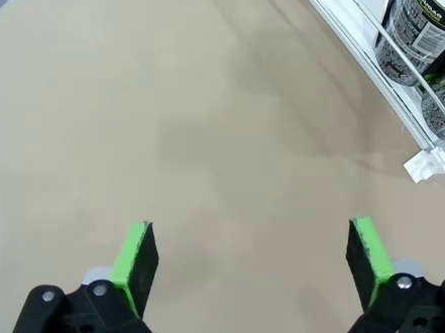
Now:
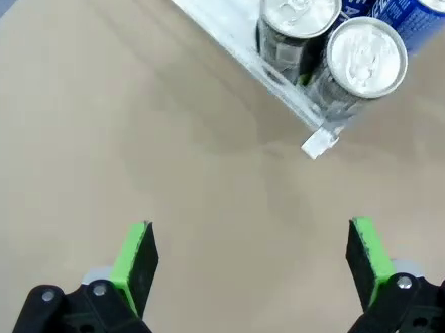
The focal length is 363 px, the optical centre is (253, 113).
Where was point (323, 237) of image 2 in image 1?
hidden
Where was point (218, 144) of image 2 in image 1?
[304, 141]
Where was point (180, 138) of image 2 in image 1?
[257, 125]
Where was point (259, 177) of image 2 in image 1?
[347, 191]
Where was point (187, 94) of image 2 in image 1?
[276, 72]
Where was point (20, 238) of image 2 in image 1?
[37, 204]
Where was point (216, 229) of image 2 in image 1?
[279, 245]
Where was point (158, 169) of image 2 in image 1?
[223, 157]
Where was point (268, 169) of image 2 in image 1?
[359, 183]
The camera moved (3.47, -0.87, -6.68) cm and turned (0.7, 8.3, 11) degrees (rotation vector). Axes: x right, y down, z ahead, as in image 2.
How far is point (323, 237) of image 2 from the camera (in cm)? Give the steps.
Match in image 1: hidden, so can't triangulate
Depth by eye: about 31.9 cm
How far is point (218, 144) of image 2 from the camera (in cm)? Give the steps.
Match in image 1: (304, 141)
Lens distortion: small
Corrected for the turn = (304, 141) rotated by (-0.7, -8.3, -11) degrees = (256, 140)
Disparity in x = 256 - 218 = 38 px
Pixels from centre = 256 - 253 = 3 px
Depth = (focal length * move right - pixels from centre * move ahead) / disparity = (363 * 3.47 - 3 * (-6.68)) / 38 = (1259.61 - (-20.04)) / 38 = 1279.65 / 38 = 33.7 cm
